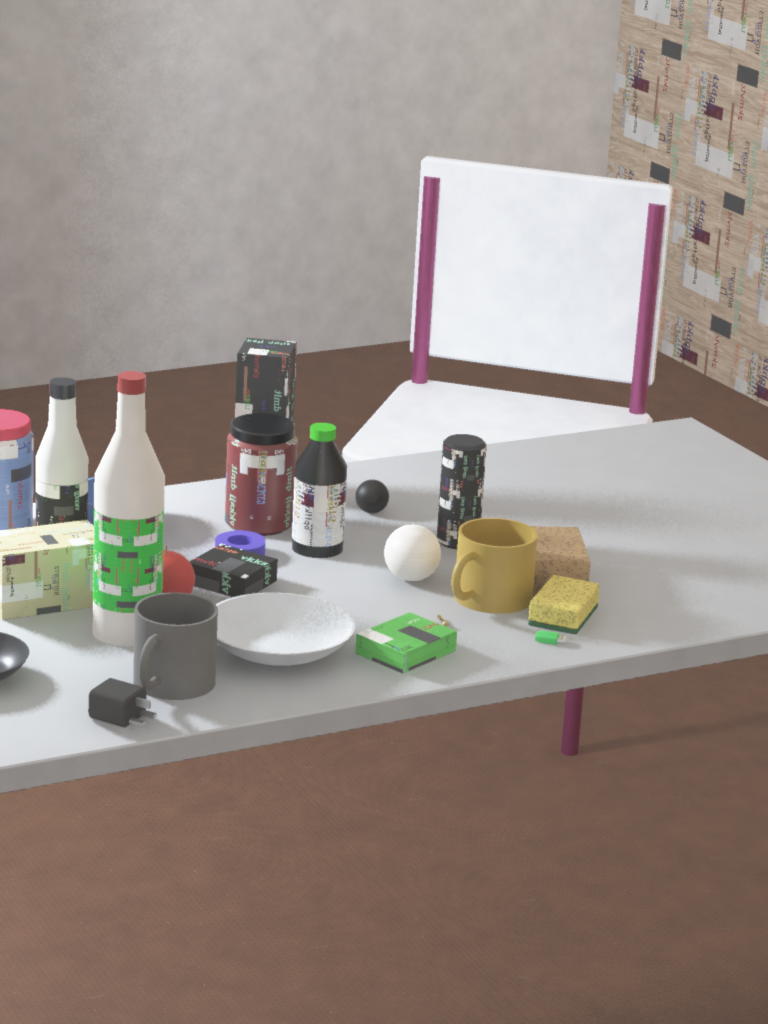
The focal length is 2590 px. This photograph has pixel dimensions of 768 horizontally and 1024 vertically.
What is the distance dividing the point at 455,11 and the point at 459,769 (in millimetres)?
2393

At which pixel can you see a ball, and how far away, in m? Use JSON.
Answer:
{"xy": [412, 553], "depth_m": 3.022}

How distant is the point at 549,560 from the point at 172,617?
487 mm

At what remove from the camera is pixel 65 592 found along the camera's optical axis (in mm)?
2917

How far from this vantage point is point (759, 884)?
12.509 feet

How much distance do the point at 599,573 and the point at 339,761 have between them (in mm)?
1095

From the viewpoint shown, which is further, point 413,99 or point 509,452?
point 413,99

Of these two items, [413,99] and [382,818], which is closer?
[382,818]

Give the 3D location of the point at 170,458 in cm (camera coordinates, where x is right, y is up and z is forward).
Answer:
(-44.0, 11.0, 534.2)

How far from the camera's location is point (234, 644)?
2854mm

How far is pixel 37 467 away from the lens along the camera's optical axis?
2.981m

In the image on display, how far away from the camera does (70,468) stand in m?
2.967

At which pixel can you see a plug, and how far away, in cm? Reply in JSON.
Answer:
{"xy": [550, 637], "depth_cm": 290.9}

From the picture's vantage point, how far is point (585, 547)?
306.8 centimetres

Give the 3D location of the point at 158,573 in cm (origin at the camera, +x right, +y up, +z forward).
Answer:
(-24.7, -6.7, 283.9)

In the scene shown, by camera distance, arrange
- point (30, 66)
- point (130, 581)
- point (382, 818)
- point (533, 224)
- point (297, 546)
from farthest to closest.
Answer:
1. point (30, 66)
2. point (533, 224)
3. point (382, 818)
4. point (297, 546)
5. point (130, 581)

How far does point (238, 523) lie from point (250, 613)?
277 mm

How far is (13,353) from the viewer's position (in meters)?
5.670

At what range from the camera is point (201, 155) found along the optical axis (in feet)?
18.800
